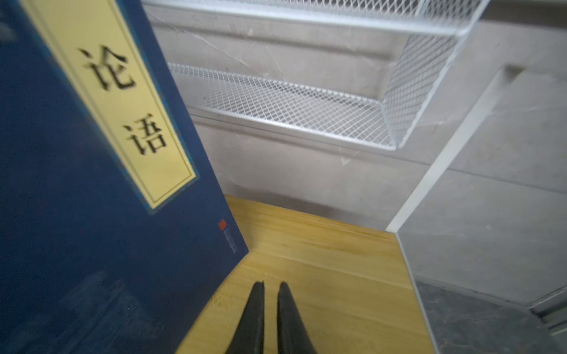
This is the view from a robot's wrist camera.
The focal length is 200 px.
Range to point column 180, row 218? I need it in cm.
11.9 centimeters
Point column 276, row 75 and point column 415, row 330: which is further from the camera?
point column 276, row 75
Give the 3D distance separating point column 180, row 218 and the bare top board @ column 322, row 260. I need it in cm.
12.5 centimeters
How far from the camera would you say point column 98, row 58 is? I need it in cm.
7.9 centimeters
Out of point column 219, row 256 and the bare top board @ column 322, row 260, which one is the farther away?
the bare top board @ column 322, row 260
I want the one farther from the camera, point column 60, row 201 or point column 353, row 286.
point column 353, row 286
